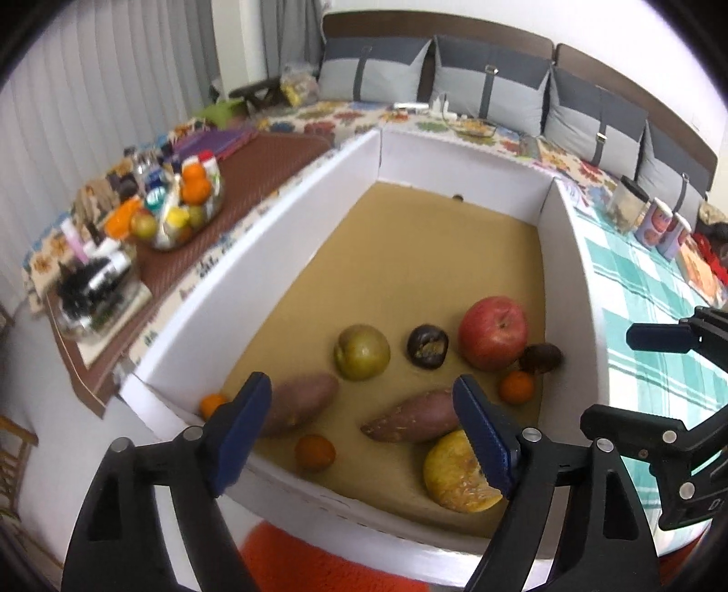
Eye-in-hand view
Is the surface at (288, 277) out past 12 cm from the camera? Yes
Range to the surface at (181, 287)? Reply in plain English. I'd say 32.7 cm.
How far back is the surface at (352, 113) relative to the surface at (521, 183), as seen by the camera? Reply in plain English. 66.3 cm behind.
